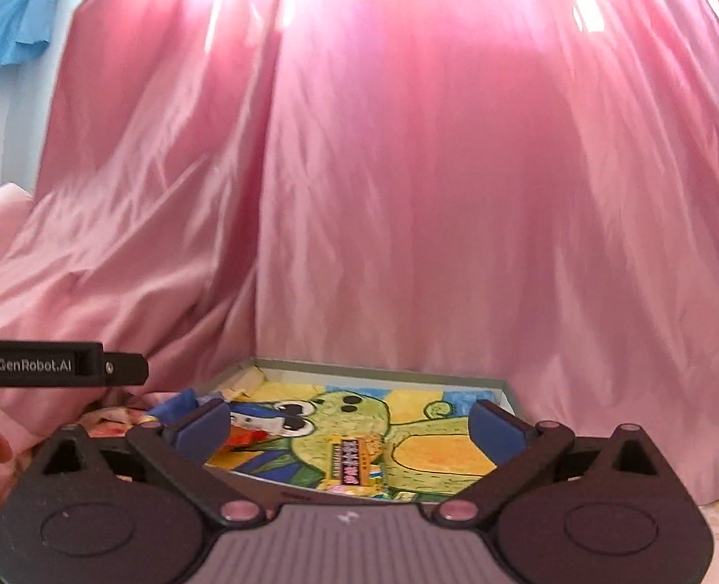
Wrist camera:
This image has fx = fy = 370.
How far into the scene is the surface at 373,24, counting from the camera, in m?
0.377 m
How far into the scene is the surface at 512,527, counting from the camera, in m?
0.048 m
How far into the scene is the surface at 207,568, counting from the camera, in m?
0.038 m
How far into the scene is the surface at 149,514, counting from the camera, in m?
0.046 m
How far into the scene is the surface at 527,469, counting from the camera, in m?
0.066 m
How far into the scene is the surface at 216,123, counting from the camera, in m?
0.520 m
